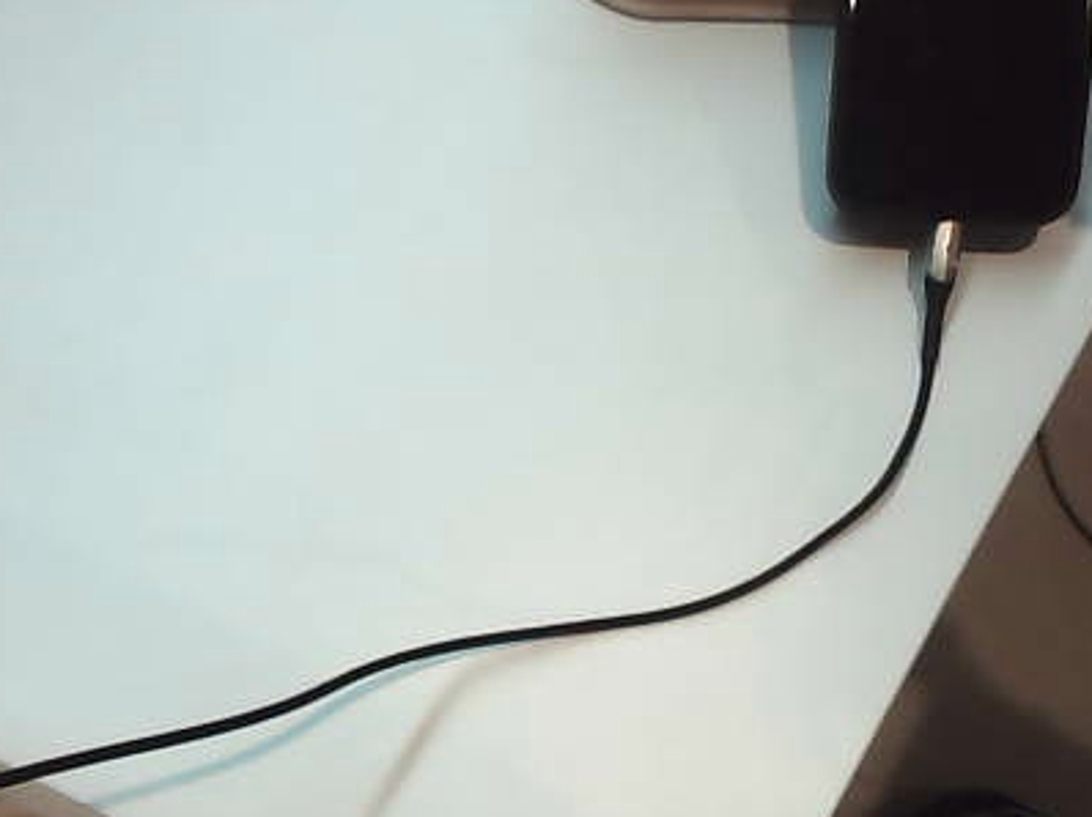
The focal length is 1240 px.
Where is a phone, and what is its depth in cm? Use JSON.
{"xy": [964, 47], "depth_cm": 38.6}
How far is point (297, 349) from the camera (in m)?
0.386
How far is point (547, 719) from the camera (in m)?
0.367
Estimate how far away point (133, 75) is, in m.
0.402
